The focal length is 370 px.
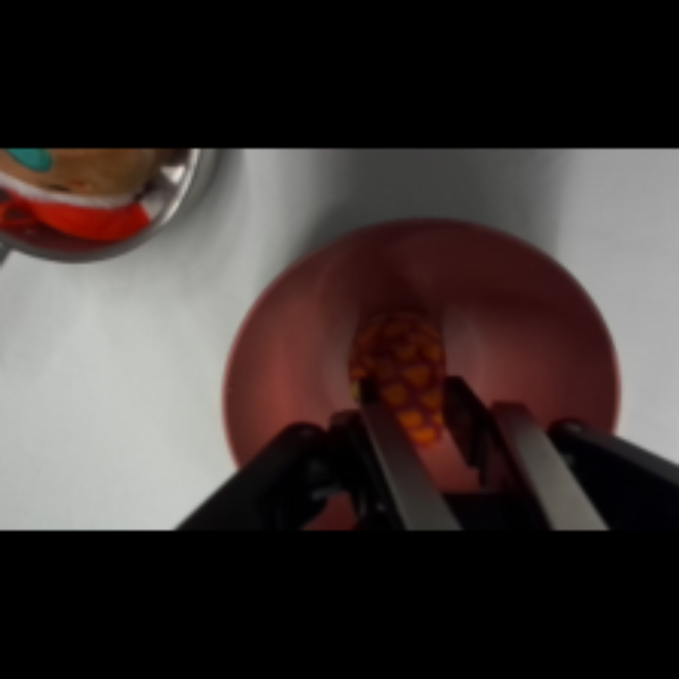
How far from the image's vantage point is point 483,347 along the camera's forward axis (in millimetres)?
210

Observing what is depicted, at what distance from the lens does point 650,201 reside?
18.7 centimetres

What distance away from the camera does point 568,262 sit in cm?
19.8

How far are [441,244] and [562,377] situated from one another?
9.2 centimetres

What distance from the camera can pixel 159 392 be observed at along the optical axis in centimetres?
23.4

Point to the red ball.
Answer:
(401, 365)

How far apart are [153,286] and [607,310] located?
25.9 centimetres

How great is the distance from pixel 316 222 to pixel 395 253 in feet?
0.17

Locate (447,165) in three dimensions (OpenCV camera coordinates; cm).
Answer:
(5.4, -9.2, 18.7)

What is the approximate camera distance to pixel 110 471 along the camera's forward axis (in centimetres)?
25.4

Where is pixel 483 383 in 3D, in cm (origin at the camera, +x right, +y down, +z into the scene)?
(8.4, 2.3, 21.6)

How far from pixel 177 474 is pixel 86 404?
0.245ft

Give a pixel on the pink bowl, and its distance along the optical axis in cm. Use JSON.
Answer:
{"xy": [289, 356], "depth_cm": 19.6}

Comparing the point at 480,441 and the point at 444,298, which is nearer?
the point at 480,441

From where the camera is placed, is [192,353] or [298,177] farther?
[192,353]

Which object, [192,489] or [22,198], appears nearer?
[22,198]

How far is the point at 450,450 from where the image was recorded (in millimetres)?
227

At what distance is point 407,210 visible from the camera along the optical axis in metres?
0.20

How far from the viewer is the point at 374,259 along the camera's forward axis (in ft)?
0.58

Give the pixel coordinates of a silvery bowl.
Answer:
[168,204]
